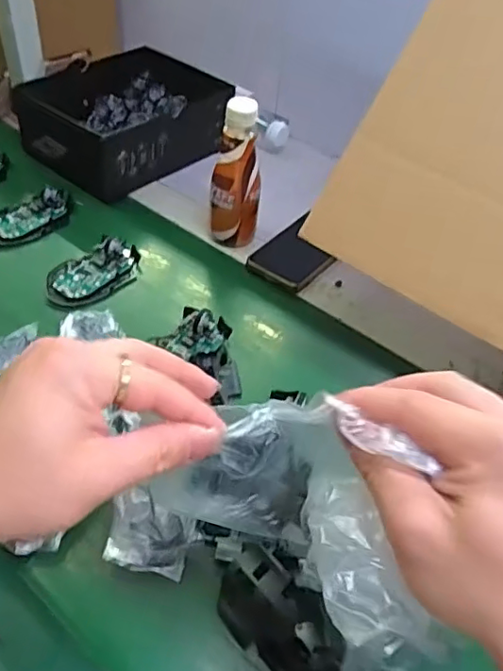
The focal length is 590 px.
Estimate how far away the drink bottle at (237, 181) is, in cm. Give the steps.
Opposite edges: (234, 95), (234, 248)
Actual size ~ 17.2 cm
Apparent size = 248 - 95 = 153 px
Depth = focal length * actual size / apparent size = 590 * 17.2 / 153 = 66.3 cm
